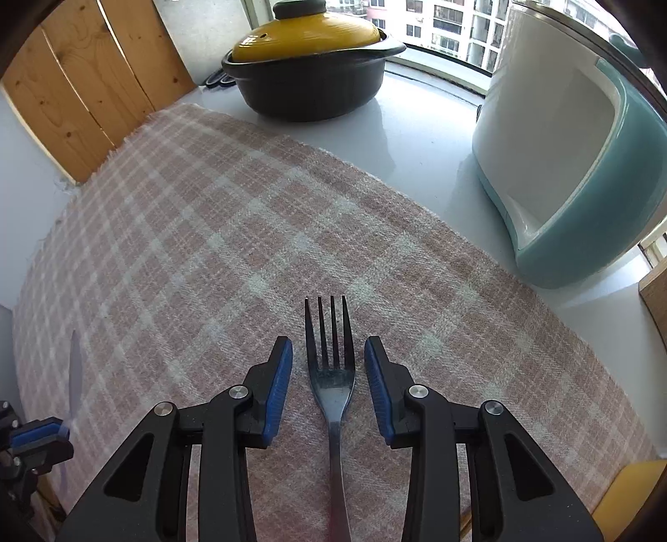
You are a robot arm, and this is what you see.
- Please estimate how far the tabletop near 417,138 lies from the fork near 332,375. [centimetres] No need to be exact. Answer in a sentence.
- From the tabletop near 417,138 to the fork near 332,375 it is 20 cm.
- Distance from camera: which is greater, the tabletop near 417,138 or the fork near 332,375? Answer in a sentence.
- Checking the tabletop near 417,138 against the fork near 332,375, the farther from the camera turns out to be the tabletop.
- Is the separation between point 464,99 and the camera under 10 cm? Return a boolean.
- False
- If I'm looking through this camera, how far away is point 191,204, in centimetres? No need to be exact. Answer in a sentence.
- Looking through the camera, point 191,204 is about 18 cm away.
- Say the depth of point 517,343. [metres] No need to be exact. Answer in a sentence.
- Point 517,343 lies at roughly 0.12 m from the camera.
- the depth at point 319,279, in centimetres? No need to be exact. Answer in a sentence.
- Measured from the camera, point 319,279 is 15 cm away.
